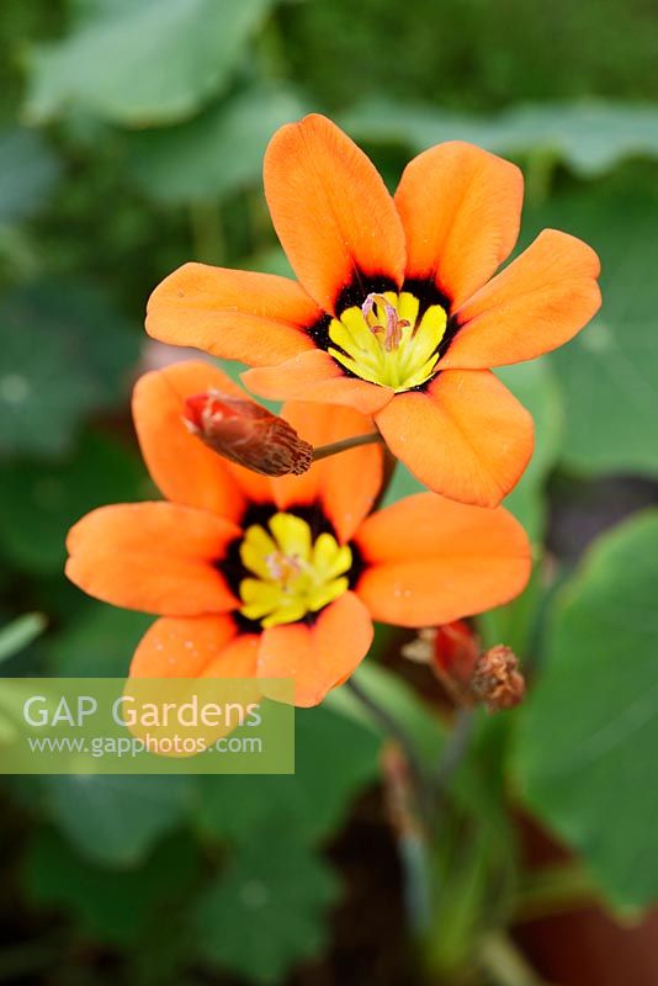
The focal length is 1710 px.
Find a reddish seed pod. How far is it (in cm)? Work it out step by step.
Pixel: (247, 434)
Endpoints: (185, 403), (309, 465)
Span in the image = sqrt((309 - 185)**2 + (465 - 403)**2) = 139 px
Physical span ~ 1.4 cm
Distance = focal length * physical span / span in the image = 1710 * 1.4 / 139 = 17.2 cm
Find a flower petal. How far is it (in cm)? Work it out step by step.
Pixel: (330, 210)
Endpoints: (293, 123), (365, 293)
Span in the image = sqrt((365 - 293)**2 + (293 - 123)**2) = 185 px
Physical span ~ 2.1 cm
Distance = focal length * physical span / span in the image = 1710 * 2.1 / 185 = 19.4 cm
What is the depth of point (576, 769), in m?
0.289
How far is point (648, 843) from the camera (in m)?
0.287
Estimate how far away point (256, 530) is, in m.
0.215
